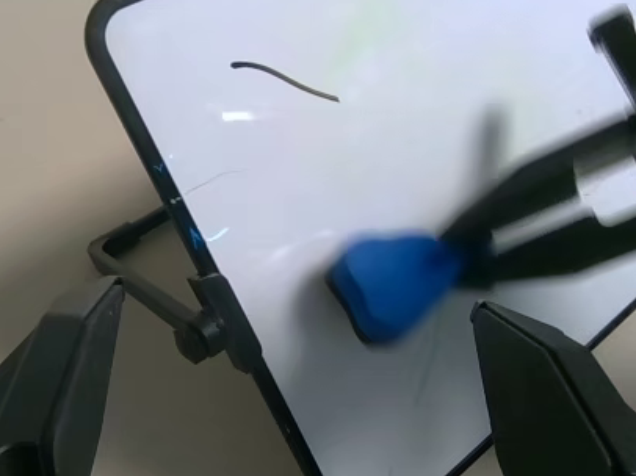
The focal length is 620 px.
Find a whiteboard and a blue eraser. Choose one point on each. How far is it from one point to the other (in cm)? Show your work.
Whiteboard: pixel (430, 16), depth: about 21.6 cm
Blue eraser: pixel (389, 282), depth: about 20.9 cm
Gap across the image: about 9.5 cm
Depth gap = 21.6 - 20.9 = 0.7 cm
Distance = sqrt(gap across the image^2 + depth gap^2) = sqrt(9.5^2 + 0.7^2) = 9.5 cm
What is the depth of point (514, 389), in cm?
10.6
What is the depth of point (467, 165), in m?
0.234
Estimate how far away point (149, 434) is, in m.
0.254
